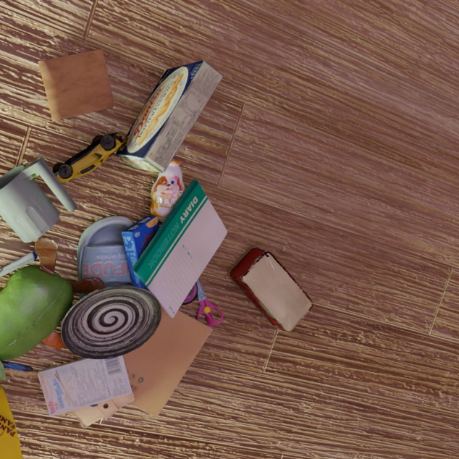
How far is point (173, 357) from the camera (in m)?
1.260
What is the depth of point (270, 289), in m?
1.268
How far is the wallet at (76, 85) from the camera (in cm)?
112.5
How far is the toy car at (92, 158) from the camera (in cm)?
112.8
